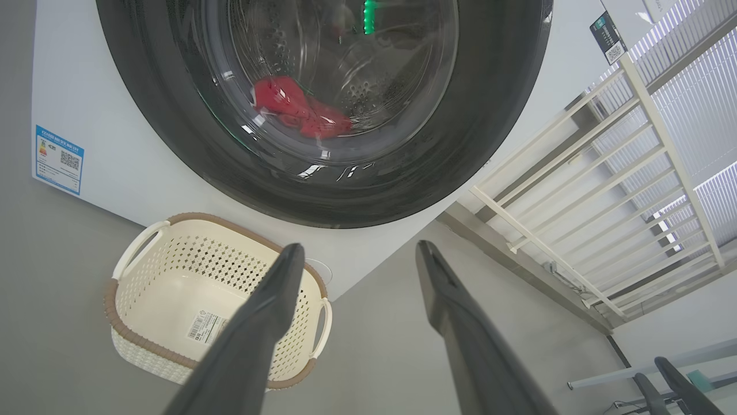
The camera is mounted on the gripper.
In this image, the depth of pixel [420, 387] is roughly 0.65 m.
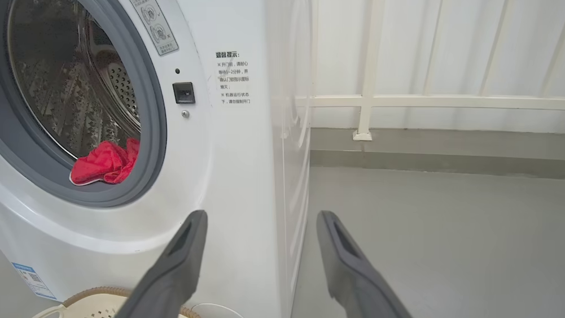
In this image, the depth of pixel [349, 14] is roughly 0.92 m.
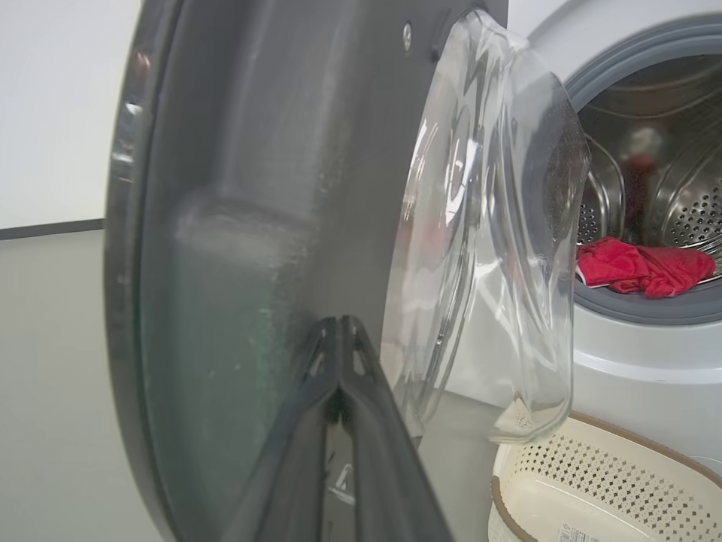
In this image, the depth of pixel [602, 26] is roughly 0.35 m.
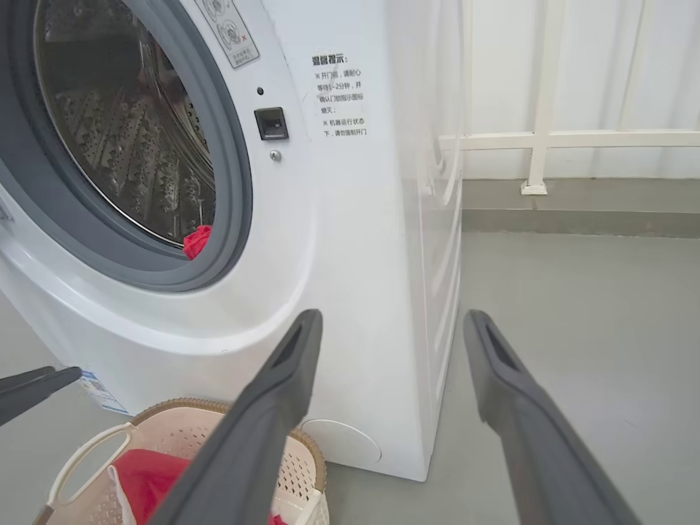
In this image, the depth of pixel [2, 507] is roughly 0.53 m.
